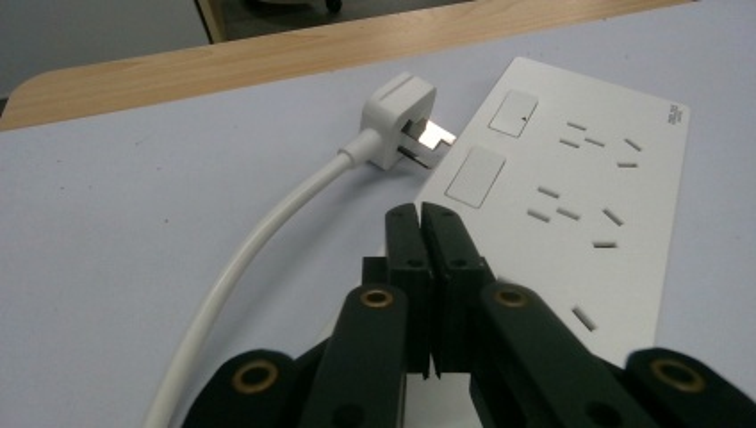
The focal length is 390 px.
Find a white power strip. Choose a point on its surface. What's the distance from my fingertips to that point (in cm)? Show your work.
Where the fingertips would meet: pixel (413, 236), depth ≈ 11.2 cm
White power strip: pixel (555, 177), depth ≈ 14.9 cm
Ahead = object depth - fingertip depth = 14.9 - 11.2 = 3.7 cm
Right of the fingertips ≈ 5.9 cm
Down from the fingertips ≈ -2.1 cm
Straight-line distance = sqrt(ahead^2 + right^2 + down^2) = sqrt(3.7^2 + 5.9^2 + (-2.1)^2) = 7.3 cm
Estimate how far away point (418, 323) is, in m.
0.078
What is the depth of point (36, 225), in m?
0.166
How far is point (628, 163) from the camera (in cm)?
15.5
